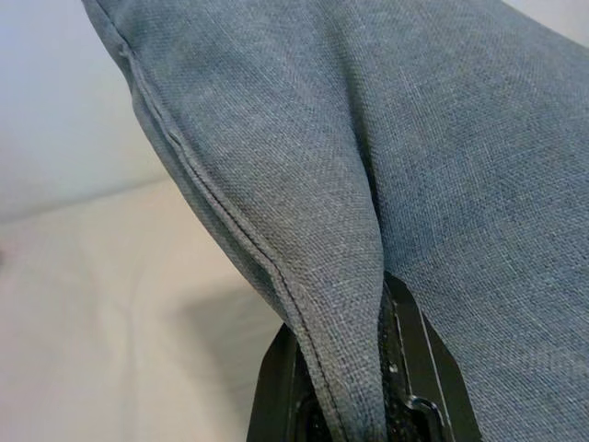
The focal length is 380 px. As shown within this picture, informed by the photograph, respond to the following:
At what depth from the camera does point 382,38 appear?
11.6 centimetres

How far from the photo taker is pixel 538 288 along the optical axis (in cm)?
9.4

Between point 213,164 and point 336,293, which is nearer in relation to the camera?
point 336,293

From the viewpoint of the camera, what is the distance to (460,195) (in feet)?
0.342

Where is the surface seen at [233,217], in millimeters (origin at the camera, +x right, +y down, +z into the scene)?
(-15, -1, 86)

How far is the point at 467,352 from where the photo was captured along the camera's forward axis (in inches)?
3.62

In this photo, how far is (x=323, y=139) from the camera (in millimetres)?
99

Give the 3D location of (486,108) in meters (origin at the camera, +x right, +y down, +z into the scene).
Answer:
(0.054, -0.032, 0.106)

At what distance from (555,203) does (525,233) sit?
0.011m

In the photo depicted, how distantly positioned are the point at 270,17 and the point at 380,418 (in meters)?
0.117

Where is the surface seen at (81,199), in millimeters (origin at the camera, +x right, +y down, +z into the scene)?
(-519, -51, 893)

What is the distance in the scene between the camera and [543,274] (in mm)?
94

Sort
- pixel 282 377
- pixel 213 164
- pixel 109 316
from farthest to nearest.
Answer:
pixel 109 316, pixel 213 164, pixel 282 377

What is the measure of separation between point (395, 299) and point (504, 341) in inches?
1.30

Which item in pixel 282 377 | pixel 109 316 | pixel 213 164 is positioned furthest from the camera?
pixel 109 316

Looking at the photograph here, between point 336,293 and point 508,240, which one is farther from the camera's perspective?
point 508,240

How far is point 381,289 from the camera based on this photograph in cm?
8.1

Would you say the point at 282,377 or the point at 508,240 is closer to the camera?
the point at 282,377

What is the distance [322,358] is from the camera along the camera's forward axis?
0.215 feet

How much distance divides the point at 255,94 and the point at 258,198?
0.117ft

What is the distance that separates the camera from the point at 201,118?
106mm

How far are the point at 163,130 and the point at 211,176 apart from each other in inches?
1.09
